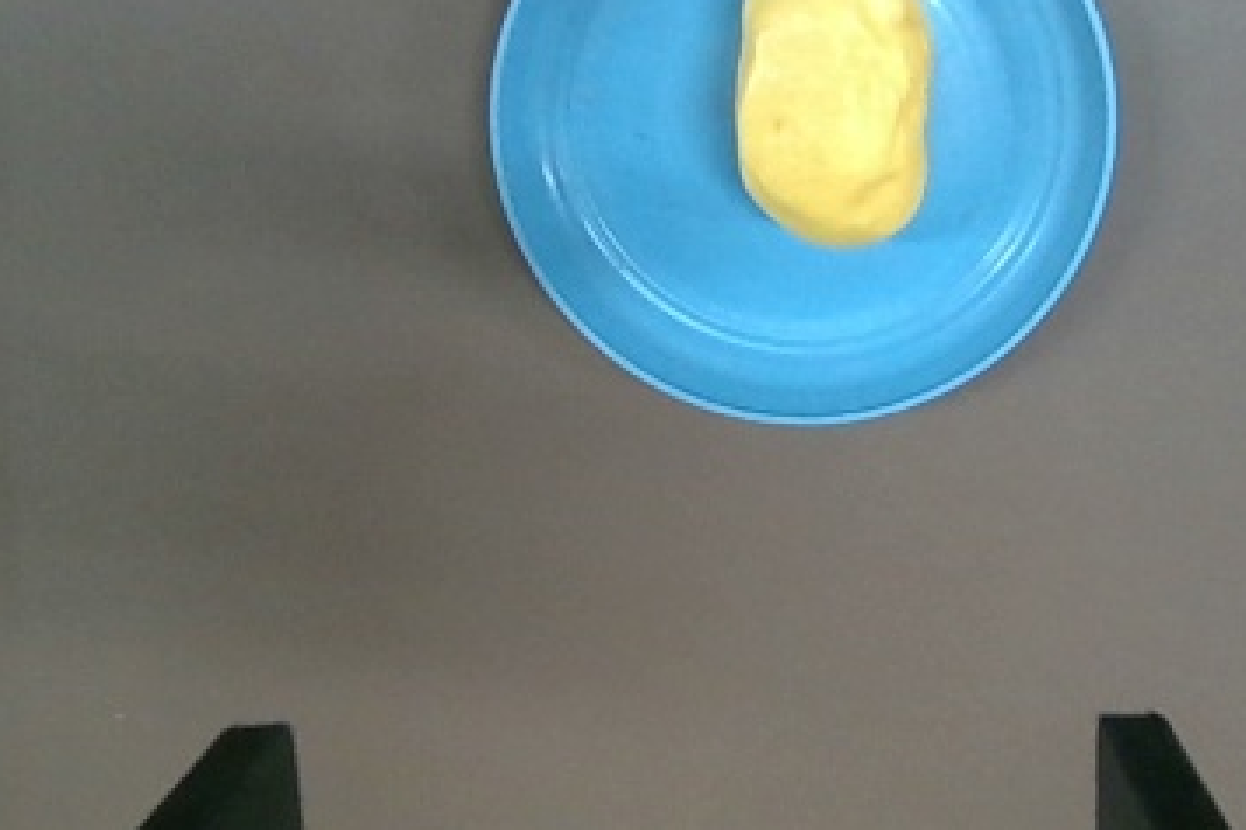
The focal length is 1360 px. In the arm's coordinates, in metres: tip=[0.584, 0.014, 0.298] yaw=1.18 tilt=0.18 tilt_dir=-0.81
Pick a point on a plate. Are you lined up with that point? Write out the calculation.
Plate: at (607, 159)
Where the gripper would land: (806, 213)
Gap right in the picture: about -0.068 m
Gap up in the picture: about 0.008 m
Picture right, in the arm's axes = (cos(yaw), sin(yaw)) = (cos(1.18), sin(1.18)) = (0.381, 0.925)
Picture up, in the arm's axes = (-sin(yaw), cos(yaw)) = (-0.925, 0.381)
Move = gap right * picture right + gap up * picture up = -0.068 * (0.381, 0.925) + 0.008 * (-0.925, 0.381) = (-0.033, -0.060) m
Goal = tip + move = (0.584, 0.014) + (-0.033, -0.060) = (0.551, -0.046) m
Distance to move = sqrt((-0.033)^2 + (-0.060)^2) = 0.068 m
Lined up (within 0.02 m)? 0.068 >= 0.02, so no
